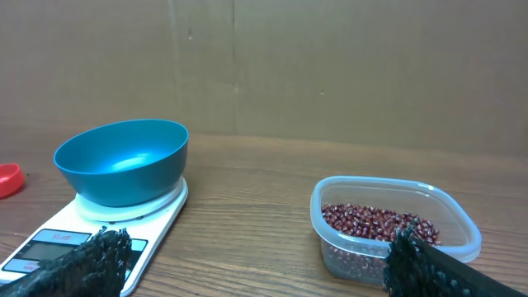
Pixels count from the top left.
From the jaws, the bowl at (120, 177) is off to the left as seen in the photo.
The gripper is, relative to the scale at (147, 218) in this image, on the right.
